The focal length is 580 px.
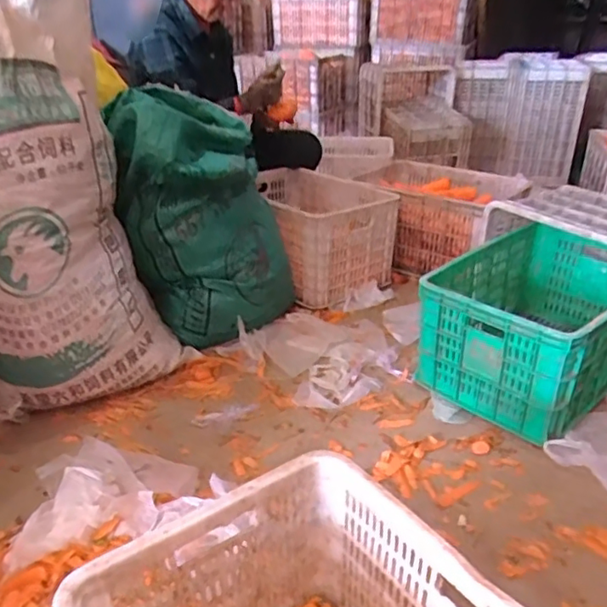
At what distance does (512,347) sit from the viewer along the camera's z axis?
1097 millimetres

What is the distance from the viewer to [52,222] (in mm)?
1108

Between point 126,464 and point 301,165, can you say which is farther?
point 301,165

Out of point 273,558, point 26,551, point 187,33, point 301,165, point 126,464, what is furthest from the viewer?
point 301,165

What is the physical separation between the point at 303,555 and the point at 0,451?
702mm

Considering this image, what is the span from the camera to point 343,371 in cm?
135.1

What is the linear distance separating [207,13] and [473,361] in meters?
1.315

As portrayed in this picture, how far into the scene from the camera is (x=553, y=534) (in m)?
0.923

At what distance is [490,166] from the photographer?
2.723 meters

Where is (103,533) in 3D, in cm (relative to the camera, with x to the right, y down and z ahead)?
(-32.4, 37.2, 91.0)

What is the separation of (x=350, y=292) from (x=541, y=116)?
60.42 inches

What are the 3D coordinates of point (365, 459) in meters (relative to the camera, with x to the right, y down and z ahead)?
(0.121, 0.305, 1.107)

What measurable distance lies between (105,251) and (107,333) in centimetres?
17.2

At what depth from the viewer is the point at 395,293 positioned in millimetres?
1754

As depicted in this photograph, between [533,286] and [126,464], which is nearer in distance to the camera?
[126,464]

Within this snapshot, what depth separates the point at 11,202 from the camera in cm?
106.4

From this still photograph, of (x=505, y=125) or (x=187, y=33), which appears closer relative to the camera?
(x=187, y=33)

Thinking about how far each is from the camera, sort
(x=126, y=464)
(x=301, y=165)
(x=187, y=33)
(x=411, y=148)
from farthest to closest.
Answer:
(x=411, y=148), (x=301, y=165), (x=187, y=33), (x=126, y=464)

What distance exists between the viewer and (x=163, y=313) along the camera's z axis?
55.89 inches

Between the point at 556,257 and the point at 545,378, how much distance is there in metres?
0.514

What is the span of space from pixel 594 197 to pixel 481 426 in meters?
0.650

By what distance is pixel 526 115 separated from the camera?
264.6 centimetres

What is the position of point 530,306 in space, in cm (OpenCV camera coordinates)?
(60.6, 1.0, 155.3)
